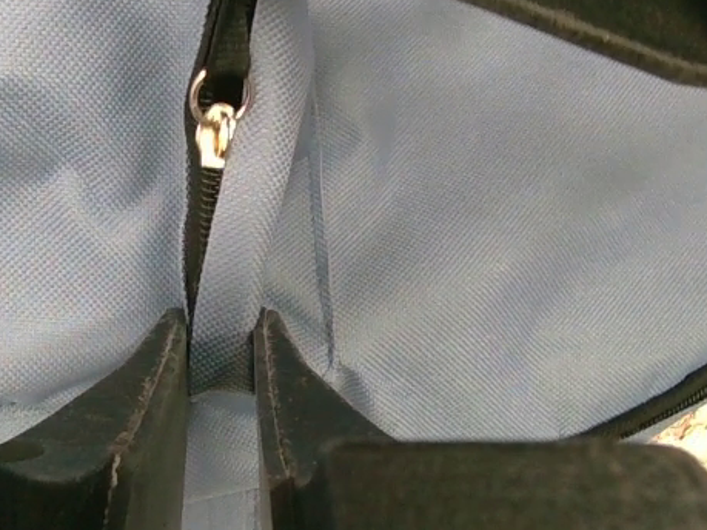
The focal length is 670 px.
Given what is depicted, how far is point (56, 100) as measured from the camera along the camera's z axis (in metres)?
0.131

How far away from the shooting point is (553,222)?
0.642 ft

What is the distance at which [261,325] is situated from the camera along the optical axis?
13.0 cm

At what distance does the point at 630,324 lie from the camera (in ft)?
0.647

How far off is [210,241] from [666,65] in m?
0.086

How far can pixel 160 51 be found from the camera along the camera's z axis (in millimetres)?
140

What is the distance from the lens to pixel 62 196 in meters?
0.137

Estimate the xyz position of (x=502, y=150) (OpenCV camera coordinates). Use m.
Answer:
(0.041, -0.032, 0.193)

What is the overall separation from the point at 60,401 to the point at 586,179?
0.501 feet

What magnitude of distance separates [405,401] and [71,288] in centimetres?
8.7

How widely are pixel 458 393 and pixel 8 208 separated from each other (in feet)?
0.390

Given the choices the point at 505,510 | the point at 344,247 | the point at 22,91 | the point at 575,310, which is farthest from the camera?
the point at 575,310

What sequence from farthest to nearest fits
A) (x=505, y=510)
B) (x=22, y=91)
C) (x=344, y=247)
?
(x=344, y=247) → (x=22, y=91) → (x=505, y=510)

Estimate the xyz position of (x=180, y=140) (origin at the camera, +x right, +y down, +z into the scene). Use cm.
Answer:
(-3.9, -2.8, 14.6)

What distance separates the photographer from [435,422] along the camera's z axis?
17.6 centimetres

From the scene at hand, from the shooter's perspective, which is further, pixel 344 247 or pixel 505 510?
pixel 344 247

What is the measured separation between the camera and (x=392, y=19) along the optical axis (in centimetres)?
18.4

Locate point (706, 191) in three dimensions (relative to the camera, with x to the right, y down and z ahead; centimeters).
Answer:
(10.1, -2.2, 20.8)

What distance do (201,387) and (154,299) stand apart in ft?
0.073

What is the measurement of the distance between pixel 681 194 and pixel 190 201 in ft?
0.478

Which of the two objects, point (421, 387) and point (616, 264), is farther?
point (616, 264)

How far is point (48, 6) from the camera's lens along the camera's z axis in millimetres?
127
